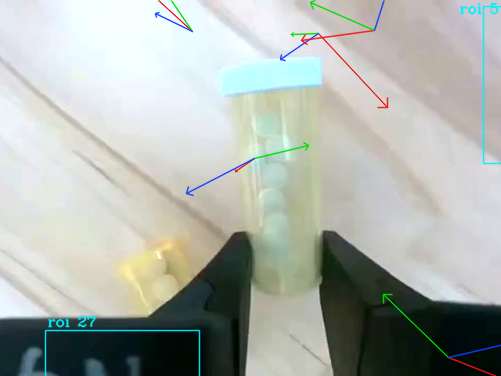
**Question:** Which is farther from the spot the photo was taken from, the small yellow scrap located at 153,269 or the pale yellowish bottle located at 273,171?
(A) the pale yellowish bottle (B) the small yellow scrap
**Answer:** (B)

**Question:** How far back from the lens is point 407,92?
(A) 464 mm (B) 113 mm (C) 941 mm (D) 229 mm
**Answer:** (B)

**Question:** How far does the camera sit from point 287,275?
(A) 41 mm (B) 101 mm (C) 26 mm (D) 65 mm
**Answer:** (B)

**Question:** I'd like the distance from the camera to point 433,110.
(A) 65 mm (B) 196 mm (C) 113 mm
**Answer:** (C)

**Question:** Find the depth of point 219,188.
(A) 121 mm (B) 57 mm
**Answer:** (A)

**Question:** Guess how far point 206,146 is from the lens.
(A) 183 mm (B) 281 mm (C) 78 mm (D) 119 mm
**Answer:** (D)

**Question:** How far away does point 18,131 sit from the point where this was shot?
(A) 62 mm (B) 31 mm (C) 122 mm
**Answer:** (C)

